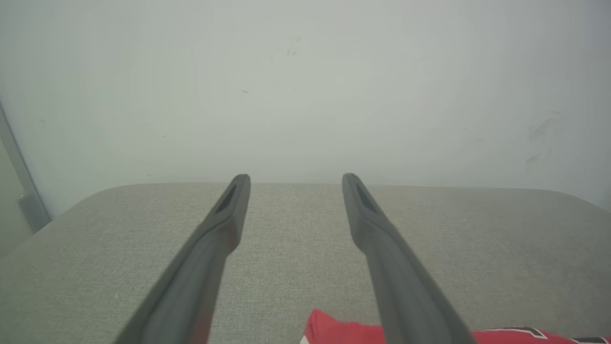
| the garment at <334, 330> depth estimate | 0.214 metres |
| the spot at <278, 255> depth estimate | 0.295 metres |
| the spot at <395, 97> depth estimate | 0.586 metres |
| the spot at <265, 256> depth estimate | 0.294 metres |
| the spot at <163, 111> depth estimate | 0.568 metres |
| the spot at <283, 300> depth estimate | 0.242 metres |
